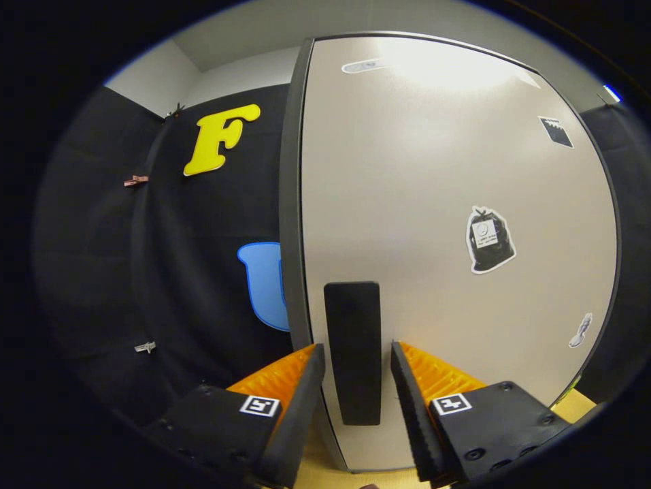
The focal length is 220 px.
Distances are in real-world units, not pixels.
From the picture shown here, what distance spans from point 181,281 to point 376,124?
777mm

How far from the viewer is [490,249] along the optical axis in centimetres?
14.4

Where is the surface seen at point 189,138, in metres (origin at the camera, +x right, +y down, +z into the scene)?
(-0.573, -0.491, 0.684)

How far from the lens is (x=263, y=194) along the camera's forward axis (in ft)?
2.264

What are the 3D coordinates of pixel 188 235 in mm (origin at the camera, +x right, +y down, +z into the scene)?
(-486, -42, 678)

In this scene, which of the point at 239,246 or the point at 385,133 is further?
the point at 239,246

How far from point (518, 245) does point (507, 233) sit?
0.058 feet

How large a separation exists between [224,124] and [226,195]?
1.129 feet

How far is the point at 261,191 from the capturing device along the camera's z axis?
69.0cm

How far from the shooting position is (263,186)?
691 mm

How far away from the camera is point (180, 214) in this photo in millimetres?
678

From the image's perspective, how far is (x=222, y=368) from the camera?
0.637 meters

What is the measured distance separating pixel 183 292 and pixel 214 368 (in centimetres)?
33.9

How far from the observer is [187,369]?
23.64 inches

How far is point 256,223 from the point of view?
687 millimetres

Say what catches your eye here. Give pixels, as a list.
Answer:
- shoe cabinet door (453,203)

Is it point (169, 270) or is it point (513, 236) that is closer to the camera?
point (513, 236)
